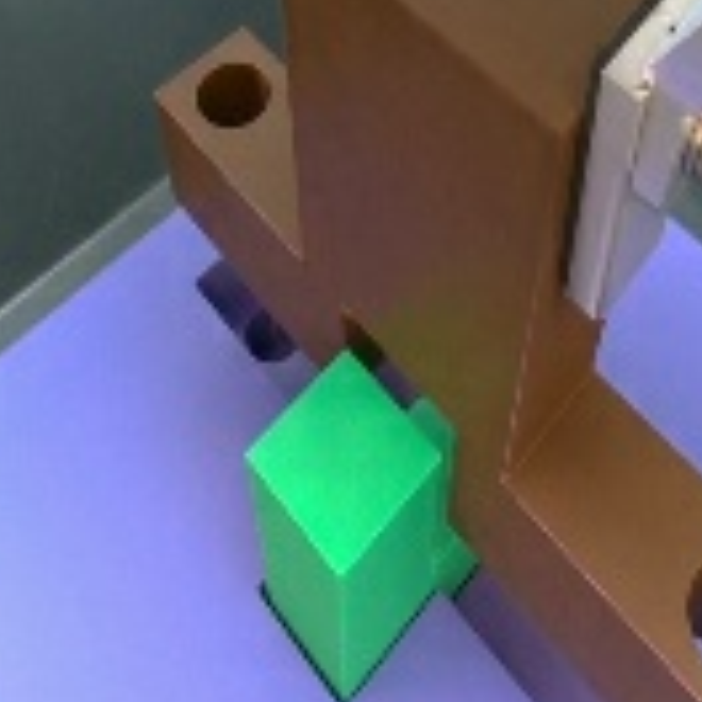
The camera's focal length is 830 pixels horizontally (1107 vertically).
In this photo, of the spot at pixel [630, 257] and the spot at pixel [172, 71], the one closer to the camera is the spot at pixel [630, 257].
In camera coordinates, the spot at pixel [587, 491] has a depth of 0.160 m.
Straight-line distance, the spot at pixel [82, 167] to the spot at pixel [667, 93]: 0.283 m.
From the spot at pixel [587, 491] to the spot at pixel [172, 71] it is 0.251 m.
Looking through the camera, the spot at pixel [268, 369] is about 0.275 m away.
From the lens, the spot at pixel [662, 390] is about 0.247 m away.
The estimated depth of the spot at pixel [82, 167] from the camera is 0.338 m.
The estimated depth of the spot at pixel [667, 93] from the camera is 0.097 m.
